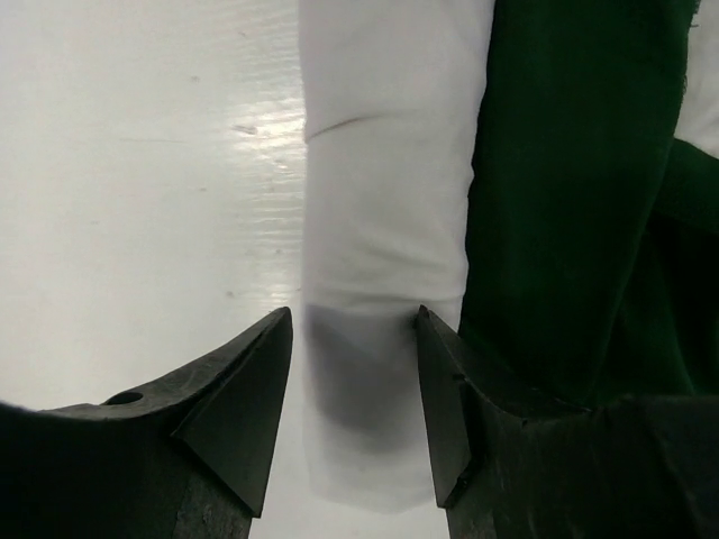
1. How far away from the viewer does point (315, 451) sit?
0.197 meters
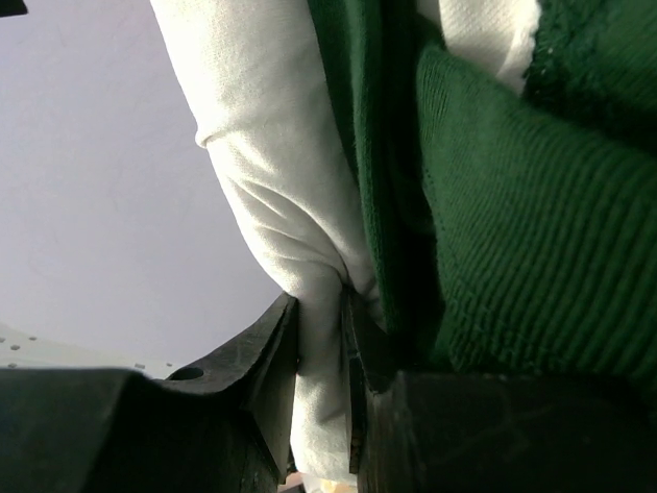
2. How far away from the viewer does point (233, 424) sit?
0.060 meters
